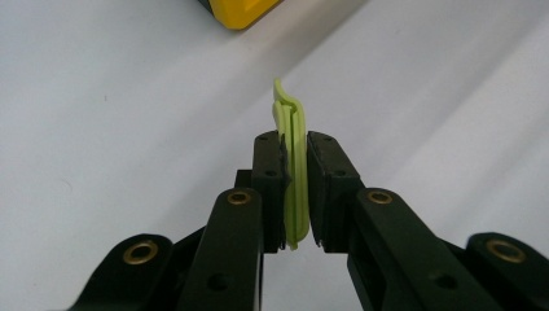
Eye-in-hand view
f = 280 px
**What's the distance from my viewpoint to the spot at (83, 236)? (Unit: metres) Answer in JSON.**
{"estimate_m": 0.186}

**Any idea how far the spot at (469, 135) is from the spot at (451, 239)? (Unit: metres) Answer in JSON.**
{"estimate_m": 0.070}

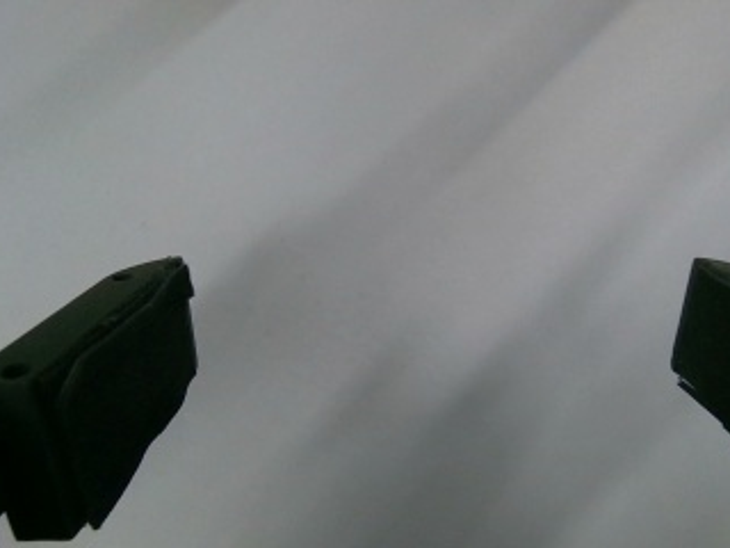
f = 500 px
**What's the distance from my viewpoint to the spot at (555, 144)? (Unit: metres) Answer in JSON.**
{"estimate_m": 0.148}

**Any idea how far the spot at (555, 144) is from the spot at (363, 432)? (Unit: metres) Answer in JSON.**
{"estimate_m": 0.102}

